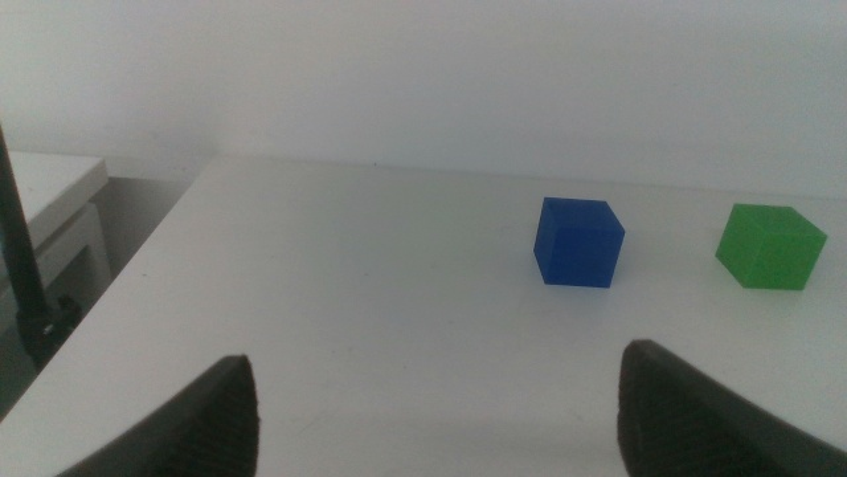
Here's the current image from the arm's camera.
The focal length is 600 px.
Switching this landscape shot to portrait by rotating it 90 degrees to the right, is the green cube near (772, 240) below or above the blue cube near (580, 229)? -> Below
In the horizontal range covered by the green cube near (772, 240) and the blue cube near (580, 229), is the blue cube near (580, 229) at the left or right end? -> Left
